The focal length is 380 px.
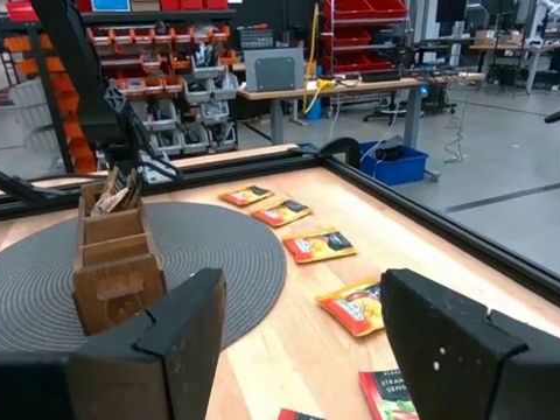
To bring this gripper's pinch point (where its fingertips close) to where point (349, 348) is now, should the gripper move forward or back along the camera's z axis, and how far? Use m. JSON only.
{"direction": "forward", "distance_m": 0.208}

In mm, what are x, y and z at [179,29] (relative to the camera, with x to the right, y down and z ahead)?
(-542, -964, 1990)

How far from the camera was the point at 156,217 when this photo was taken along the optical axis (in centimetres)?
55.3

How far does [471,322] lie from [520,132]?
448.2 centimetres

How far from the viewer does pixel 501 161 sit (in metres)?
3.067

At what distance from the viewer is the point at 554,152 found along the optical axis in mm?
3267

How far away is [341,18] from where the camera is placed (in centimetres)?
331.9

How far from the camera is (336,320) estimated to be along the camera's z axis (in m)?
0.348

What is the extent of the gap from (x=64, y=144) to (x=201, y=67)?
3.325 feet

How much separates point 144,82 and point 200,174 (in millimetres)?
1596

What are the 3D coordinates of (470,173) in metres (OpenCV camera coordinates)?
(1.429, -0.276, 2.875)

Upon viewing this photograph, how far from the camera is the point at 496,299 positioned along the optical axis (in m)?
0.368

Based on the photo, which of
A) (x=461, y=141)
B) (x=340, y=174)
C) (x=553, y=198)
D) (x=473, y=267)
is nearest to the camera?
(x=473, y=267)

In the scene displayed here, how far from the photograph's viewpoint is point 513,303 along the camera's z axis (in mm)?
360

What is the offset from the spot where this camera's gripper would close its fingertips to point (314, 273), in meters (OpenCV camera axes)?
(0.031, 0.051, 0.307)

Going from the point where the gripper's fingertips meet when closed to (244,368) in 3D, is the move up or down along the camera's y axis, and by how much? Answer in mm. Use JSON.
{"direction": "down", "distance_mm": 108}

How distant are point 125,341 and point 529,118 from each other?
519.9 centimetres

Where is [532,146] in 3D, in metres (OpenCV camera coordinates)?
(2.248, -0.567, 3.419)

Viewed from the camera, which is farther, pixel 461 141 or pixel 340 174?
pixel 461 141

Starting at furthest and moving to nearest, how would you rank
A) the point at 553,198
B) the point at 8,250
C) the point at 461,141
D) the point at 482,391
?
the point at 461,141 → the point at 553,198 → the point at 8,250 → the point at 482,391

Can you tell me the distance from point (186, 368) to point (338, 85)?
2428 millimetres

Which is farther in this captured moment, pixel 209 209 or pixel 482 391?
pixel 209 209

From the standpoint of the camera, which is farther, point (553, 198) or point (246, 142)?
point (246, 142)

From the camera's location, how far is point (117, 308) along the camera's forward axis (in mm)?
334

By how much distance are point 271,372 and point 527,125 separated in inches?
184.98

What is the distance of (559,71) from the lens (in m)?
4.782

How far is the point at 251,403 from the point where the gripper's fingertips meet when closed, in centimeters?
20.4
